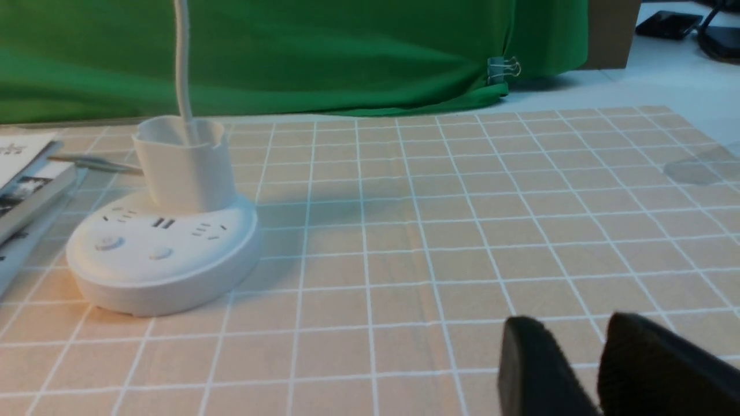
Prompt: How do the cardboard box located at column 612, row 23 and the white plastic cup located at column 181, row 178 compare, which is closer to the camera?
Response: the white plastic cup

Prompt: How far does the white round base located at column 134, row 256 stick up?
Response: It stands 3.3 cm high.

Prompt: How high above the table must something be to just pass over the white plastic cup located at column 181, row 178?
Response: It reaches 8.4 cm.

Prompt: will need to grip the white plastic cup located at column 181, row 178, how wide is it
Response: I'd say 6.6 cm.

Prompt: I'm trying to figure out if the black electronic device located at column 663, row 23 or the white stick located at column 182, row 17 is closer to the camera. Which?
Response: That would be the white stick.

